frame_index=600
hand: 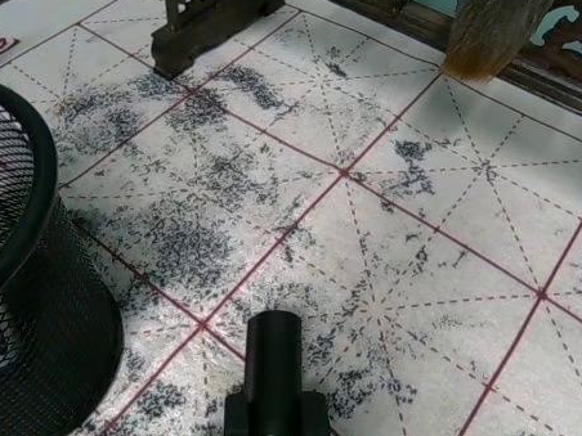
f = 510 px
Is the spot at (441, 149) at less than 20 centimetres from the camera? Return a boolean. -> false
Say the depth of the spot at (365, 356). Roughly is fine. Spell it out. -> nineteen centimetres
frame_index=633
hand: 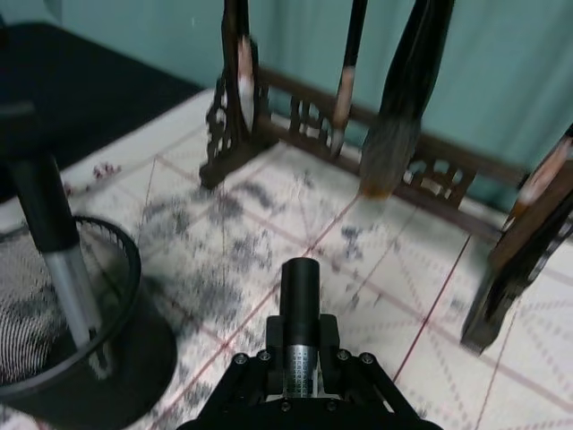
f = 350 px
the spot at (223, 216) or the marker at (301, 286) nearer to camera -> the marker at (301, 286)
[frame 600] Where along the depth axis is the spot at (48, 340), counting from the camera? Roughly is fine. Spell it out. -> thirteen centimetres
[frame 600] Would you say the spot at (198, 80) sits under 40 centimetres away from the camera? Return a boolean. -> true
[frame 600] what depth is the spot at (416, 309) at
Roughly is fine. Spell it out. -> twenty centimetres
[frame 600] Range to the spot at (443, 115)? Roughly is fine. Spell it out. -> twenty-seven centimetres
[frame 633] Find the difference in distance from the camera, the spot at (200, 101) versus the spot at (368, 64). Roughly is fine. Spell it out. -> ten centimetres
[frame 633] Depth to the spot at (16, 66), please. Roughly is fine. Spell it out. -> fifty centimetres
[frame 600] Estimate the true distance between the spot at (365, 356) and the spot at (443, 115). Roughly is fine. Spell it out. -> fourteen centimetres
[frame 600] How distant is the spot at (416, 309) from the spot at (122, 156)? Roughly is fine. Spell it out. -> fifteen centimetres
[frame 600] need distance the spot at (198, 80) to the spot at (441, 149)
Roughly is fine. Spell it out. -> thirteen centimetres
